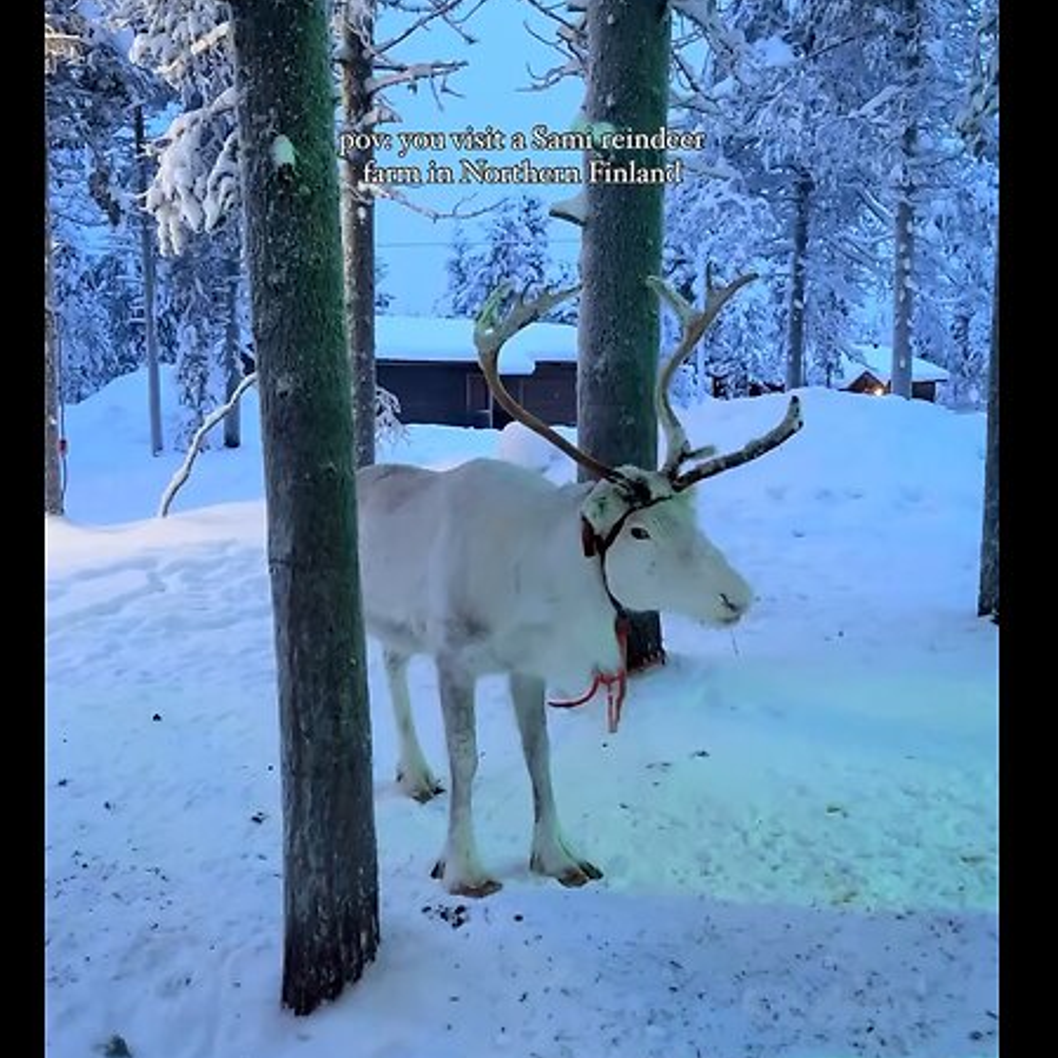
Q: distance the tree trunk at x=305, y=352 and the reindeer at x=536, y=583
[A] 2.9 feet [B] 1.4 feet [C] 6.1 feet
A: [A]
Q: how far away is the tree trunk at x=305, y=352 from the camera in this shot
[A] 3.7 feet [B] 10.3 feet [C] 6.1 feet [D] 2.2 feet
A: [B]
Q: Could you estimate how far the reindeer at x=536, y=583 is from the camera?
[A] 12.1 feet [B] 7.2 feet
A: [A]
